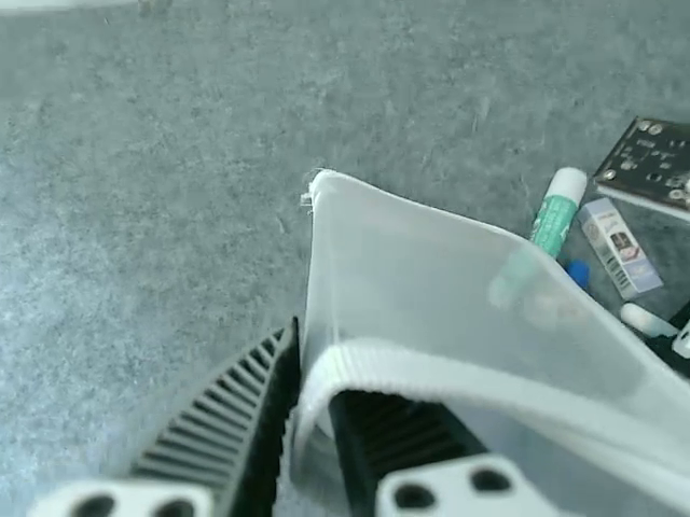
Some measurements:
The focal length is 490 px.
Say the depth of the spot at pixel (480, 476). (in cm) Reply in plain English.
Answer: The depth of the spot at pixel (480, 476) is 7.3 cm.
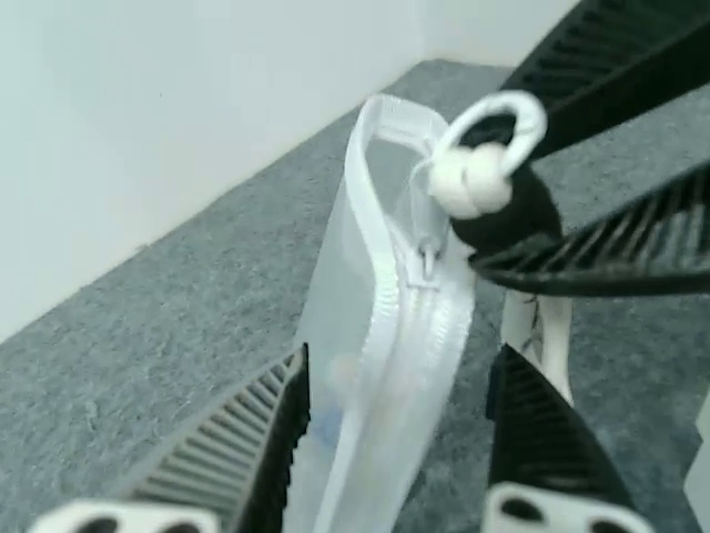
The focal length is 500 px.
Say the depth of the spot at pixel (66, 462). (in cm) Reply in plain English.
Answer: The depth of the spot at pixel (66, 462) is 32.0 cm.
